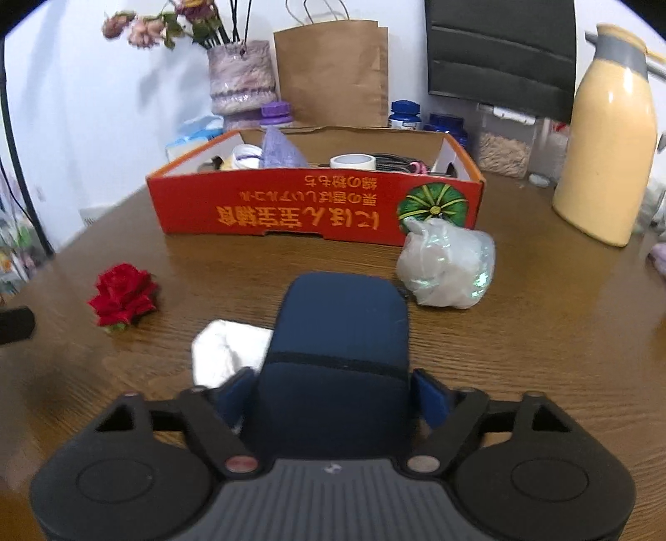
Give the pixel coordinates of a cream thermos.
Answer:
(607, 137)

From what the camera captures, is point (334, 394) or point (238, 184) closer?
point (334, 394)

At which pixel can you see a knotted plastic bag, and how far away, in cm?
(447,266), 17.1 cm

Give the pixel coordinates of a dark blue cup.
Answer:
(341, 333)

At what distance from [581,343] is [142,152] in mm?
1020

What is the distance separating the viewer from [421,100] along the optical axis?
49.3 cm

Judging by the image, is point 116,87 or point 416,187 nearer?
point 416,187

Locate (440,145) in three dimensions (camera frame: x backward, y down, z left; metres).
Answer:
(-0.386, -0.223, -0.153)

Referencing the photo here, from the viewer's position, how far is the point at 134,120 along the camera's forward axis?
0.629 meters

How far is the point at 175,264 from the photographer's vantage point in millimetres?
261

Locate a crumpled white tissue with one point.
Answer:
(225, 354)

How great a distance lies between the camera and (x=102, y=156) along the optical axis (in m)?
0.724

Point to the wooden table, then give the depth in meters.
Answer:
(520, 354), 0.174 meters

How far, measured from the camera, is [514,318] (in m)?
0.199

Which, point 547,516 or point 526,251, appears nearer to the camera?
point 547,516

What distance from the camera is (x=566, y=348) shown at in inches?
6.84

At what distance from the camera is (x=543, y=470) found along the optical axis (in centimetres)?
4.5

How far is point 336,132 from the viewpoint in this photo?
40.5 cm

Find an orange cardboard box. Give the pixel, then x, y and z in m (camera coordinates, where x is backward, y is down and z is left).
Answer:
(312, 208), at (-0.257, -0.079, 0.018)

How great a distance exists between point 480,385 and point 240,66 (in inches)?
23.19

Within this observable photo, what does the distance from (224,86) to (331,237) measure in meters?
0.420

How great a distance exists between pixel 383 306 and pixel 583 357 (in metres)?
0.161

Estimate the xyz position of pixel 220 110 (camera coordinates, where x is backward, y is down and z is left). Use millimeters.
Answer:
(-473, -358, 213)
